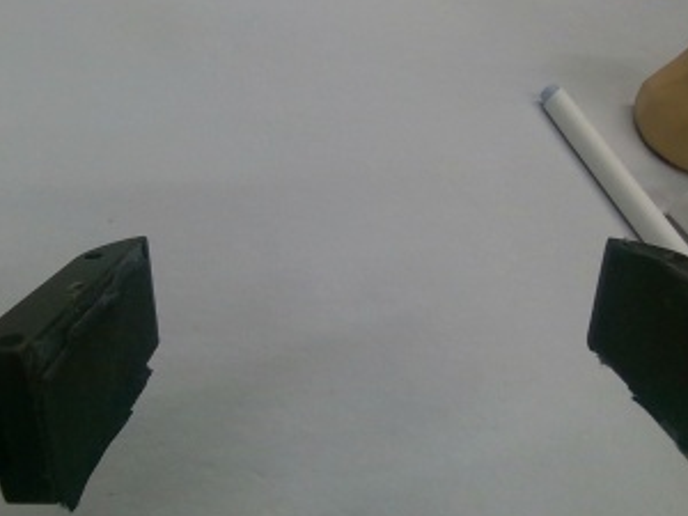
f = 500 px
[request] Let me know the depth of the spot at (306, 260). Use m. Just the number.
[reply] 0.164
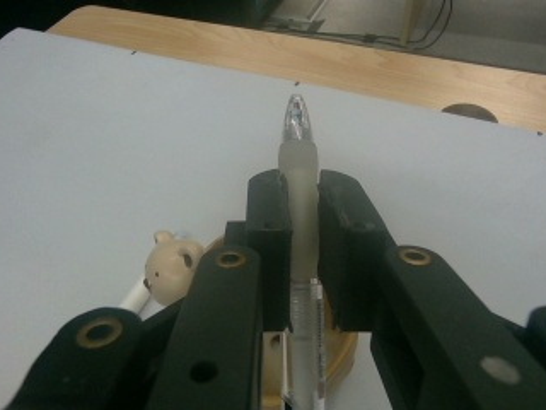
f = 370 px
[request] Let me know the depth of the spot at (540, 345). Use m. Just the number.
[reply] 0.058
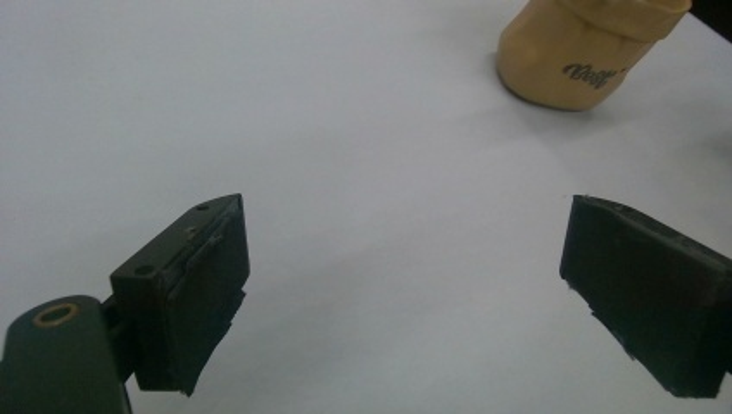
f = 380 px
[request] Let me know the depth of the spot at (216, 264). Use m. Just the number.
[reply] 0.078
